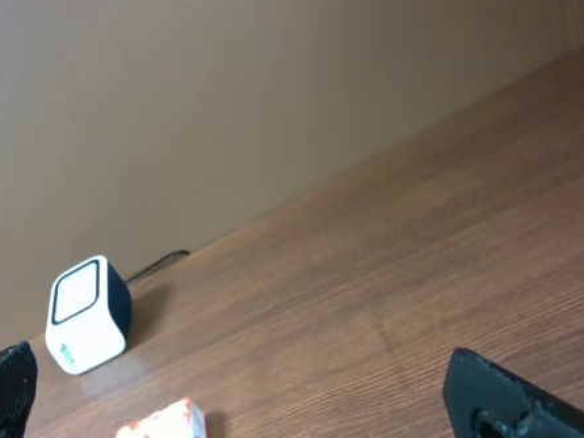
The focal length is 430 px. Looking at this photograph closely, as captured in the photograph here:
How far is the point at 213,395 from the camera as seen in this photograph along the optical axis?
14.42 inches

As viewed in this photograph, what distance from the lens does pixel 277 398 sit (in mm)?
335

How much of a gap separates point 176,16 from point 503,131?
41.6cm

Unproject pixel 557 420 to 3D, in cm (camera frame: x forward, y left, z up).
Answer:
(6.9, -3.9, -3.0)

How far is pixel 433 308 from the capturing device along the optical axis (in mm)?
345

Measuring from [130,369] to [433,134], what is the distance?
48.7cm

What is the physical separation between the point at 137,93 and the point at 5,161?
0.667 ft

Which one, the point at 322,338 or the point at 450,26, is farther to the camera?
the point at 450,26

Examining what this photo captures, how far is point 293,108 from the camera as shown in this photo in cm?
58.4

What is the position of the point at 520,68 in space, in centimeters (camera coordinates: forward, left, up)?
(63.0, -31.6, 21.1)

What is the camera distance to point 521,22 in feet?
1.987

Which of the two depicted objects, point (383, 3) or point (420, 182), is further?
point (383, 3)

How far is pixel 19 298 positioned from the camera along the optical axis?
2.002ft

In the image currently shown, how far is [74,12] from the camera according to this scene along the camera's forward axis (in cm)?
48.0

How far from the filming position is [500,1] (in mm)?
588

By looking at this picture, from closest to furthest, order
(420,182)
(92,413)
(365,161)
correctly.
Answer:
(92,413) < (420,182) < (365,161)

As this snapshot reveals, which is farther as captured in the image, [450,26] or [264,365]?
[450,26]

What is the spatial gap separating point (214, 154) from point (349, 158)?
7.70 inches

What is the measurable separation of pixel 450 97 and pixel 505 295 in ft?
1.255

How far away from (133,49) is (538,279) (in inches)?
19.30

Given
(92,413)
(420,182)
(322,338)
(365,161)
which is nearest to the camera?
(322,338)

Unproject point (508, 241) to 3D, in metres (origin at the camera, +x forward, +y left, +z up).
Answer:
(0.371, -0.175, -0.019)

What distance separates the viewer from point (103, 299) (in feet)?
1.578
